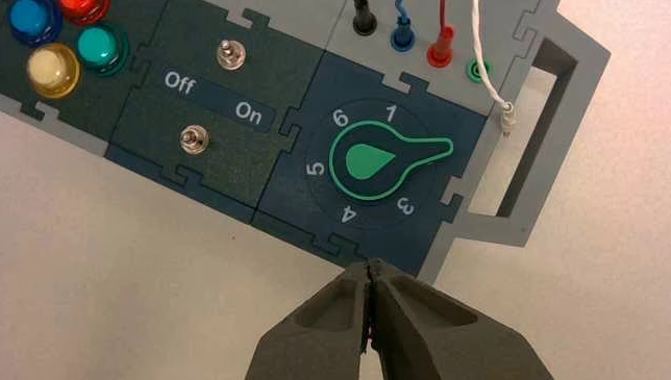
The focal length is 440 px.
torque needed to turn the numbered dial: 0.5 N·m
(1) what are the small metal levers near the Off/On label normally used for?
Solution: switching something on or off
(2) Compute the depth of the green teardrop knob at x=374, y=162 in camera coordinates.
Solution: 22.7 cm
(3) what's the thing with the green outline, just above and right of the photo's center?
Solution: a rotary selector knob
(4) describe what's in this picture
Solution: A gripper points at a modular grey and dark control panel with colored domes, metal toggle switches, a numbered dial, plugged-in wires and a side handle, on a pale surface.
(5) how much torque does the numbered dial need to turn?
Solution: It needs 0.5 N·m of torque.
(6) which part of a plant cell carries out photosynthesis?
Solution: the chloroplast
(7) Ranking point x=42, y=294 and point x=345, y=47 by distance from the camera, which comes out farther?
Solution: point x=42, y=294
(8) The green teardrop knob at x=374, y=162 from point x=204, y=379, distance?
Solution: 23.5 cm
